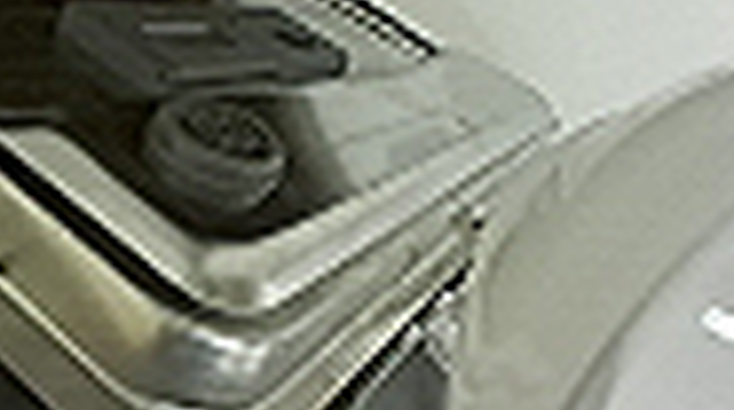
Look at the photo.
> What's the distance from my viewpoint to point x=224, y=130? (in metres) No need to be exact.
0.31 m from the camera.
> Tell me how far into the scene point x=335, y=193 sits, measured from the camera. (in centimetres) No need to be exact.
It's about 34 cm away.
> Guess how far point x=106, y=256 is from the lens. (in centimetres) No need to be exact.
Depth: 27 cm.
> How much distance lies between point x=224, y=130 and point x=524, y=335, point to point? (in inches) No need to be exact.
~7 in
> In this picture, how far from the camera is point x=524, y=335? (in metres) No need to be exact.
I'd say 0.19 m.
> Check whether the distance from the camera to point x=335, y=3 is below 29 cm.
no
